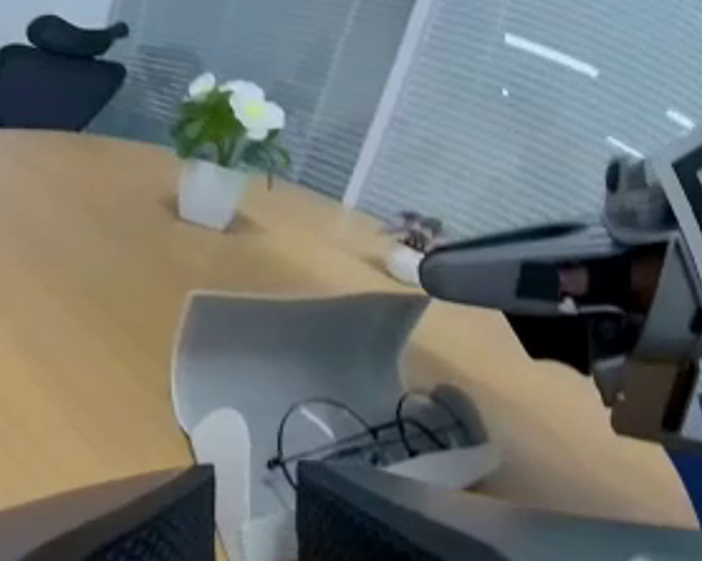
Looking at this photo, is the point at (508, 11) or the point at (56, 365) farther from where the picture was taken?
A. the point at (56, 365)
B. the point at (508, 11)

B

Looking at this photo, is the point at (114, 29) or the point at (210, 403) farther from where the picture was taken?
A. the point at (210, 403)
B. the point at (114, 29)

B

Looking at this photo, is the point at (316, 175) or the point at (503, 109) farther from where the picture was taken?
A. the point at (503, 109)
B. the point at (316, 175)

B

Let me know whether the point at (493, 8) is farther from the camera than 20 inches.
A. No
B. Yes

B

